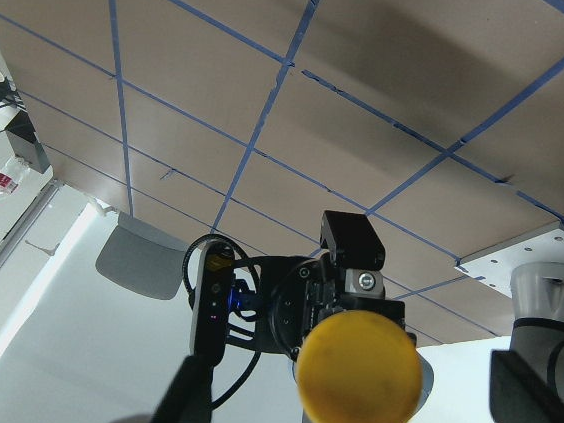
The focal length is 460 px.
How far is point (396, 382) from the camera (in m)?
0.24
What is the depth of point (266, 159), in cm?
79.9
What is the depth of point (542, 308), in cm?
68.5
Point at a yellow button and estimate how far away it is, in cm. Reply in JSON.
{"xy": [358, 370], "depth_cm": 23.9}
